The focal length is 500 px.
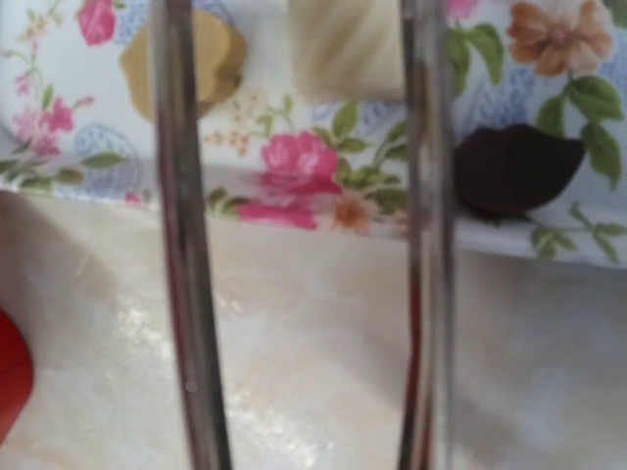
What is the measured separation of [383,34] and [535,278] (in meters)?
0.069

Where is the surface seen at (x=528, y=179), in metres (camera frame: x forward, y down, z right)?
(0.100, -0.012, 0.046)

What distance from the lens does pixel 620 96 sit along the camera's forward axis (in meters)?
0.104

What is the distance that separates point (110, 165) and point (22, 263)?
1.87 inches

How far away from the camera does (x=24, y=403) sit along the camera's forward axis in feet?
0.470

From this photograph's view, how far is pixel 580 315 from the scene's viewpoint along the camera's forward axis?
0.386 feet

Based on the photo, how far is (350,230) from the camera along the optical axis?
10.5cm

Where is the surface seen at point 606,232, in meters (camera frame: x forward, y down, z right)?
(0.104, -0.001, 0.068)

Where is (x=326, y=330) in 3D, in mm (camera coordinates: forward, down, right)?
(127, 24, 5)

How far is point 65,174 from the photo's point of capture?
118 mm

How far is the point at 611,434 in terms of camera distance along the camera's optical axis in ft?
0.397

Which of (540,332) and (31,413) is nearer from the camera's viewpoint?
(540,332)

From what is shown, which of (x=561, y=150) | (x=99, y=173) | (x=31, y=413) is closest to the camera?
(x=561, y=150)

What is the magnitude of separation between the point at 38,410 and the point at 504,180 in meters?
0.153

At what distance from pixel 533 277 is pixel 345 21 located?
7.6cm

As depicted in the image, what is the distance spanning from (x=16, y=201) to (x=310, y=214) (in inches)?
3.59

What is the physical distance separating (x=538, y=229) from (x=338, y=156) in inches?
1.91

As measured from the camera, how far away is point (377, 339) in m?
0.126

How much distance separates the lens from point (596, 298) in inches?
4.58

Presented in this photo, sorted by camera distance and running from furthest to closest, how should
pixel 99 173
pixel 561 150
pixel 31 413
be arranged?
pixel 31 413 → pixel 99 173 → pixel 561 150

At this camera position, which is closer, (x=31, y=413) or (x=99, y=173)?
(x=99, y=173)

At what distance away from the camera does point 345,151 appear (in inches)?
4.57

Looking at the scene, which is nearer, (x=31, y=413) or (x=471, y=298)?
(x=471, y=298)
